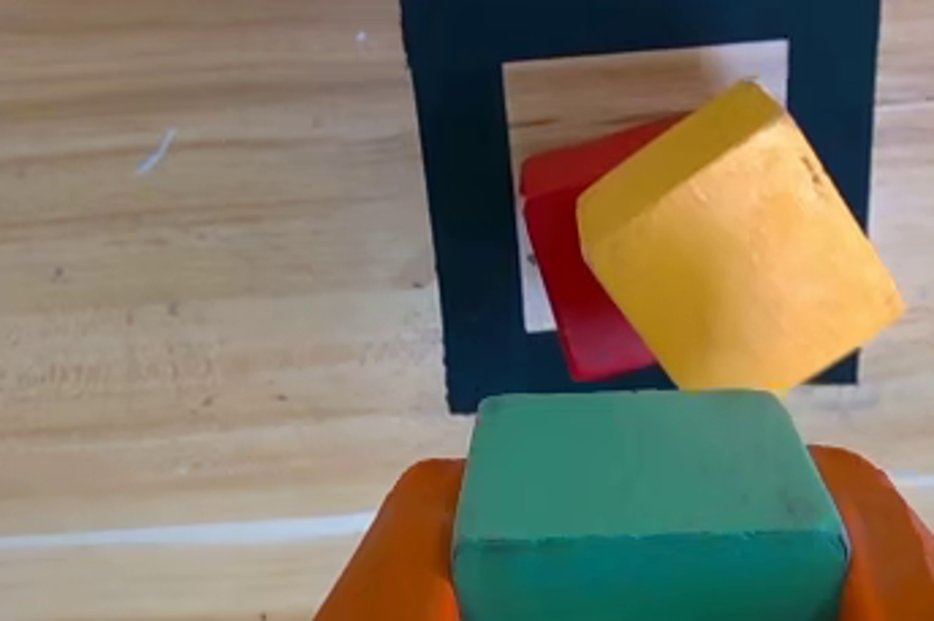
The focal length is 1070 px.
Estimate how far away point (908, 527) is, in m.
0.116
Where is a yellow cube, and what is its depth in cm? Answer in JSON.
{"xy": [723, 242], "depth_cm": 16.9}
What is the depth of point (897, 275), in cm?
25.5
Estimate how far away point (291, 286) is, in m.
0.252
